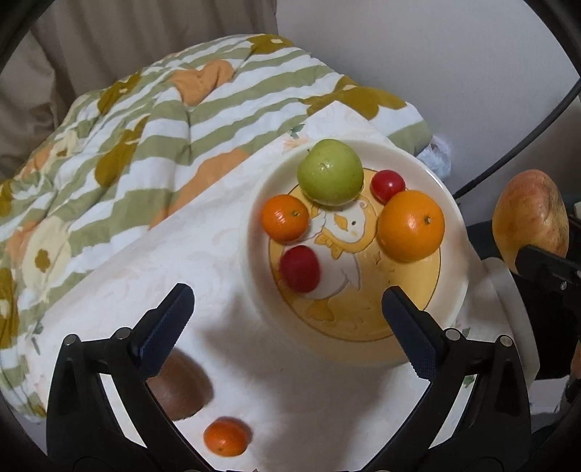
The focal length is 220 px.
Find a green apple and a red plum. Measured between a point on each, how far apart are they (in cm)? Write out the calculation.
Green apple: pixel (329, 171), depth ≈ 16.3 cm
Red plum: pixel (300, 268), depth ≈ 15.4 cm
Offset in the image plane ≈ 7.3 cm
Depth offset = 16.3 - 15.4 = 0.9 cm
Straight-line distance = sqrt(offset in the image plane^2 + depth offset^2) = sqrt(7.3^2 + 0.9^2) = 7.4 cm
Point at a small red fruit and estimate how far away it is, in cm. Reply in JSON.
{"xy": [387, 186], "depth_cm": 18.5}
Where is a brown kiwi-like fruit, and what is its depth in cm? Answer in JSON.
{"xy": [182, 389], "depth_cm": 11.2}
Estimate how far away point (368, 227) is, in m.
0.193
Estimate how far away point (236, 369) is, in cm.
14.8
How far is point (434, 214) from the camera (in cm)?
14.5
